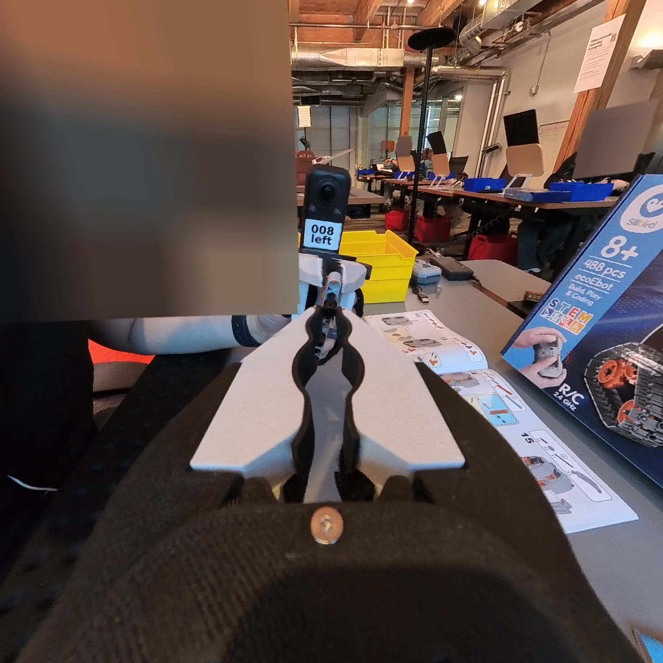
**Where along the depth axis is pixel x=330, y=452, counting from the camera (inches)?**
10.7 in

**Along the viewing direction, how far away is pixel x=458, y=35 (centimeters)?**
475.6 cm

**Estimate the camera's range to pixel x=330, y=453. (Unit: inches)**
10.6 in

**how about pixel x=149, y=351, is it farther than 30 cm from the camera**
Yes

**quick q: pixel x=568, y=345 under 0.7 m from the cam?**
Yes

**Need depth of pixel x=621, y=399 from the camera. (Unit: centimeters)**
24.4 cm

